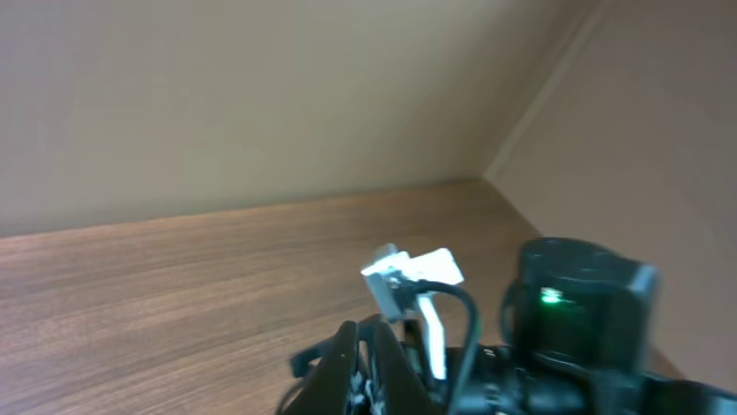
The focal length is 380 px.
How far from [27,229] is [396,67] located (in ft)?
1.89

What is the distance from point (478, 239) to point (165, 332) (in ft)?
1.94

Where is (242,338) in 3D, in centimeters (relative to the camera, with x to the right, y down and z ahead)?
(-16.2, 16.5, 47.4)

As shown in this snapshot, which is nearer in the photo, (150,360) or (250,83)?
(150,360)

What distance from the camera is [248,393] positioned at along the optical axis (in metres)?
0.43

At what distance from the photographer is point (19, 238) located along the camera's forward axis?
475 millimetres

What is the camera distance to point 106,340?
1.380 ft

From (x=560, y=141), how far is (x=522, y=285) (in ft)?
2.43

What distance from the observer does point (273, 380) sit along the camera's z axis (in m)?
0.45

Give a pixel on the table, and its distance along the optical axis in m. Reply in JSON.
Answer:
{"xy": [466, 210], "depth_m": 0.855}

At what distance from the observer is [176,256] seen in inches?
20.80

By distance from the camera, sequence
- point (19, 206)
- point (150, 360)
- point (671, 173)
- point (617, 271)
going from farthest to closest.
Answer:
point (671, 173) → point (19, 206) → point (150, 360) → point (617, 271)

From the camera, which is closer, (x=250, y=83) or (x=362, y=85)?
(x=250, y=83)

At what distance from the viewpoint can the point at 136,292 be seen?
47.2 cm

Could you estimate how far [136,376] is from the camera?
15.93 inches

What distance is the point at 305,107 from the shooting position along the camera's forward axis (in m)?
0.58

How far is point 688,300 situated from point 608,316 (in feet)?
2.21

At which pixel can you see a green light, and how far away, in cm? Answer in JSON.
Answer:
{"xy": [555, 301], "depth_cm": 19.8}

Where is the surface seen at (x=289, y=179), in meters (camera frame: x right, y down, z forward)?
(-0.142, -0.052, 0.667)
